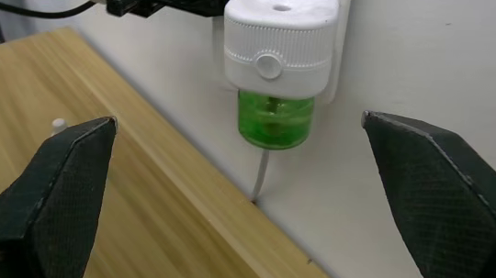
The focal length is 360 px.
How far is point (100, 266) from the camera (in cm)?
33.2
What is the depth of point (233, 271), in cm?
34.5
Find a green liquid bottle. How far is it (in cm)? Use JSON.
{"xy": [266, 132], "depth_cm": 21.9}
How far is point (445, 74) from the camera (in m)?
0.210
